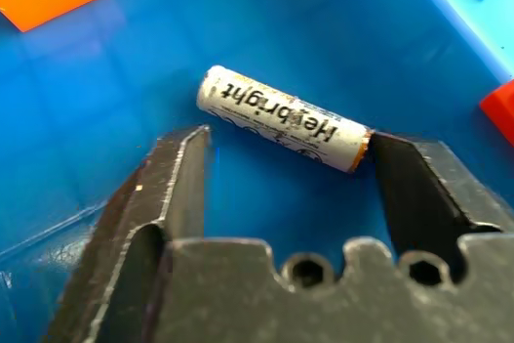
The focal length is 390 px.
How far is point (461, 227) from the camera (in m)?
0.064
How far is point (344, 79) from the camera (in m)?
0.119
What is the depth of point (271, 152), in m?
0.113
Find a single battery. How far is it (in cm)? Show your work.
Position in the image: (284, 125)
Opposite edges: (200, 84), (364, 153)
Span in the image = sqrt((364 - 200)^2 + (153 - 84)^2) = 178 px
True span: about 4.9 cm
Distance = focal length * true span / span in the image = 390 * 4.9 / 178 = 10.7 cm
